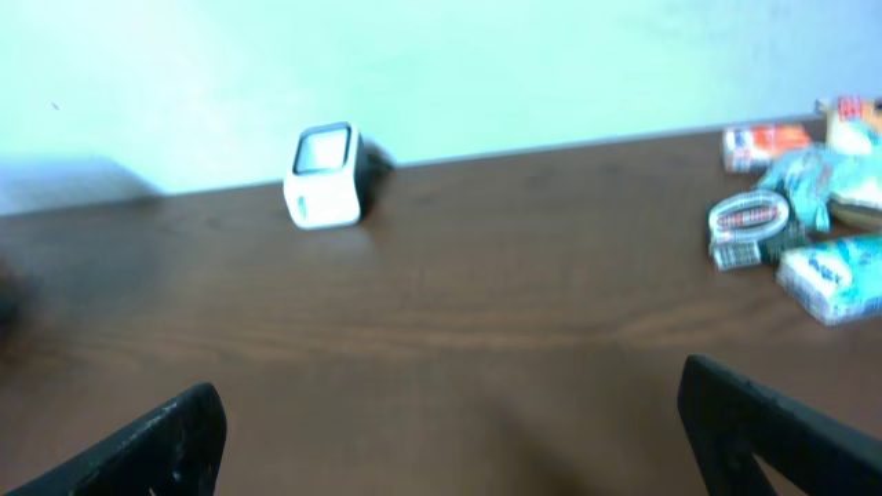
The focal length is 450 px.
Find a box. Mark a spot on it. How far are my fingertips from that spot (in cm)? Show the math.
Where the fingertips would meet: pixel (436, 410), depth: about 9.5 cm
Box: pixel (828, 270), depth: about 31.6 cm
Ahead = object depth - fingertip depth = 31.6 - 9.5 = 22.1 cm
Right of the fingertips: about 28.0 cm
Down from the fingertips: about -1.7 cm
Distance = sqrt(ahead^2 + right^2 + down^2) = sqrt(22.1^2 + 28.0^2 + (-1.7)^2) = 35.7 cm
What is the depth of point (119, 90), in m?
0.639
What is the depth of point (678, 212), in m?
0.446
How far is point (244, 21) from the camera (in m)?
0.560
